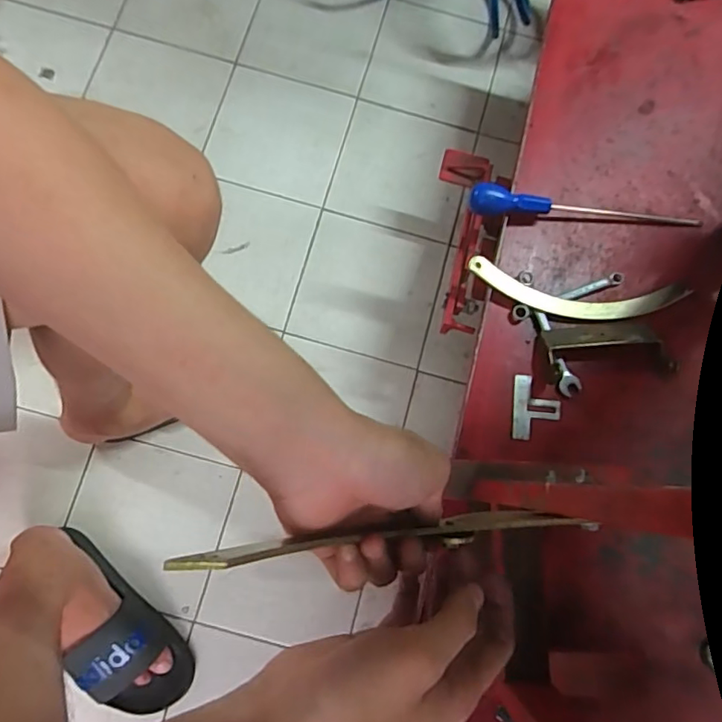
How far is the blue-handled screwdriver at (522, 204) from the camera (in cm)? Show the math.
Edge pixels: (469, 208), (700, 221)
Actual span across the line of sight ≈ 26.5 cm
Span in pixels = sqrt((700 - 469)^2 + (221 - 208)^2) = 231 px
Focal length ≈ 540 px
Depth = focal length * actual span / span in pixels = 540 * 26.5 / 231 = 61.9 cm
